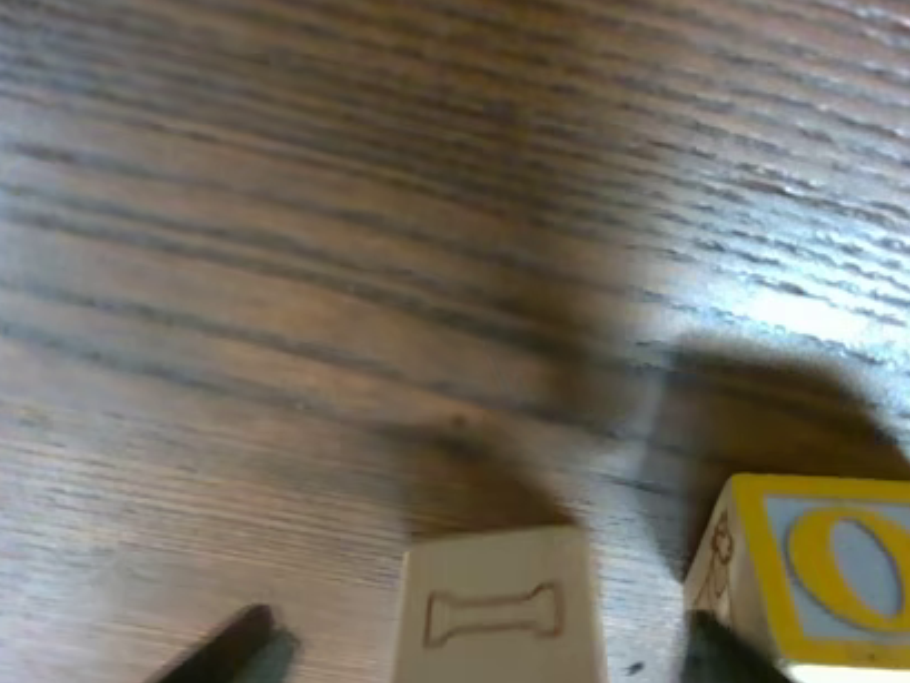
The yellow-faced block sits nine centimetres from the camera.
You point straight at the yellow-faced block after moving five centimetres to the right and one centimetre up.
